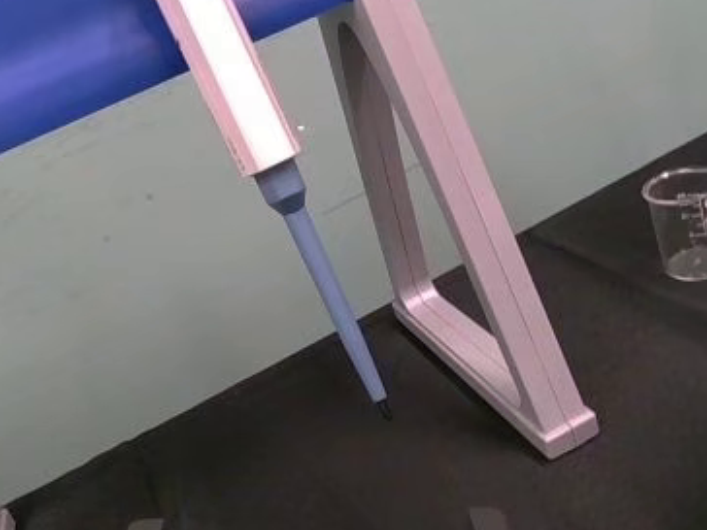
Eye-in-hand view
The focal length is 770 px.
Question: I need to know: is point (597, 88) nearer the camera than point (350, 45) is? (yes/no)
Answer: no

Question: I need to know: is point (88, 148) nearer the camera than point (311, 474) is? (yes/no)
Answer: no

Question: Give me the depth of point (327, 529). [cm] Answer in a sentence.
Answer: In camera coordinates, point (327, 529) has a depth of 32.5 cm.

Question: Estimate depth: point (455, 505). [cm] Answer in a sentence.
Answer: Looking through the camera, point (455, 505) is about 31.3 cm away.

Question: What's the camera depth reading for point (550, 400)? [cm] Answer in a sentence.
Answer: By my estimate, point (550, 400) is 31.1 cm from the camera.

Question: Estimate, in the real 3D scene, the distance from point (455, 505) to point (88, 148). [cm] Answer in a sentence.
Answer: Point (88, 148) lies at a distance from point (455, 505) of about 44.9 cm.

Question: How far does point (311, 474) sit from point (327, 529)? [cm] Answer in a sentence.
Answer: A straight line from point (327, 529) to point (311, 474) would be 3.6 cm long.

